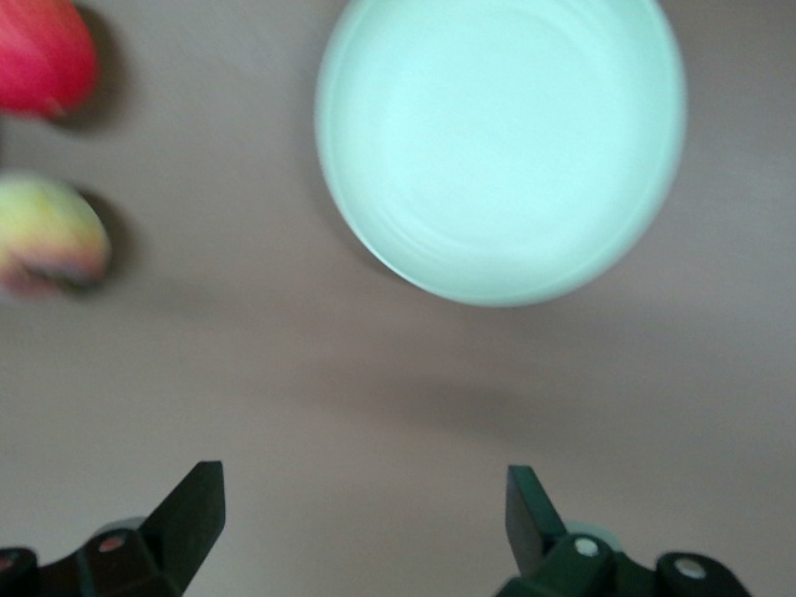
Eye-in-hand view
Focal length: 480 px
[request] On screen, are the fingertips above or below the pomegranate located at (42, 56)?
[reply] Below.
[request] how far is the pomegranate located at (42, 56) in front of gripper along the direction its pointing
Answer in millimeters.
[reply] 118 mm.
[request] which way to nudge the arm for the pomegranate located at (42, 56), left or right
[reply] Left.
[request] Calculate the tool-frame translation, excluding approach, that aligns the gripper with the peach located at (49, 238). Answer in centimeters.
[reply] Left: 19.1 cm, up: 8.2 cm.
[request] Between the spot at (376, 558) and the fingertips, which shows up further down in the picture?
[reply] The spot at (376, 558).
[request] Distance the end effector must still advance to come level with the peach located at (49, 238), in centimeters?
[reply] 12.3 cm.
